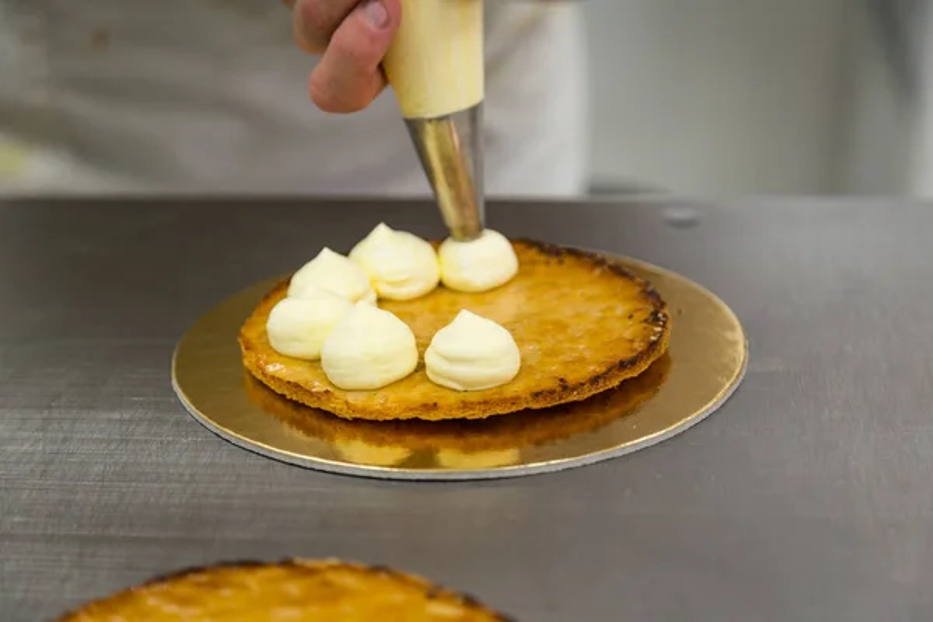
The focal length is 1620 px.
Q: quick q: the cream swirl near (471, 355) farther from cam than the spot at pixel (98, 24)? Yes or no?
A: no
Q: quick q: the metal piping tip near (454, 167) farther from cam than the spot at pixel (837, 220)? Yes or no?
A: no
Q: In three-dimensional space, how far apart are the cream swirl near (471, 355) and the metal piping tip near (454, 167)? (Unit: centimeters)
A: 11.7 centimeters
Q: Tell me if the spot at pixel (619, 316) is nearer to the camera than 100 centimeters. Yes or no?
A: yes
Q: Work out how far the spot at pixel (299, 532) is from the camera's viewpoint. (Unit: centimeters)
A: 53.0 centimeters
